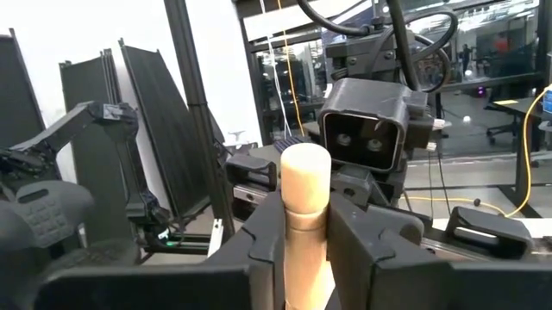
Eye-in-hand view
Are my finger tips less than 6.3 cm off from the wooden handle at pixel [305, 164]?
yep
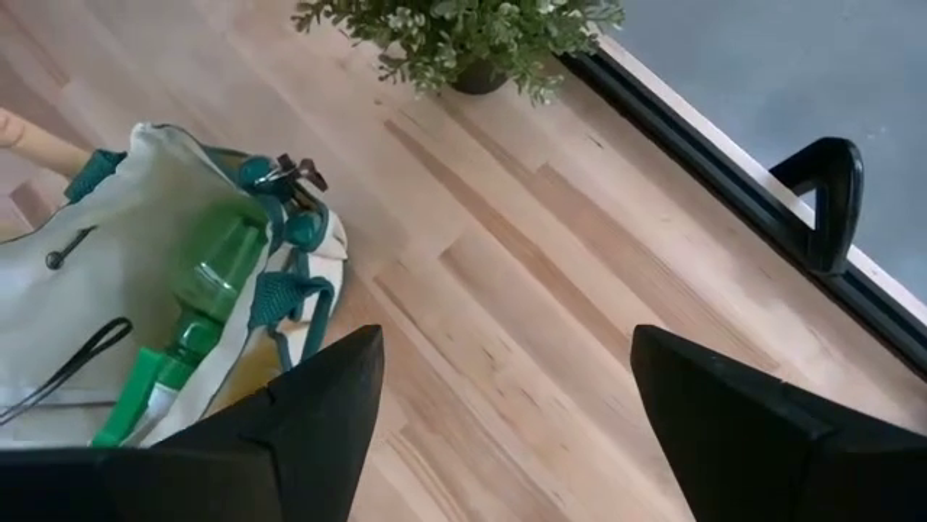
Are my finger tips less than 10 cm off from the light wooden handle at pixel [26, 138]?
nope
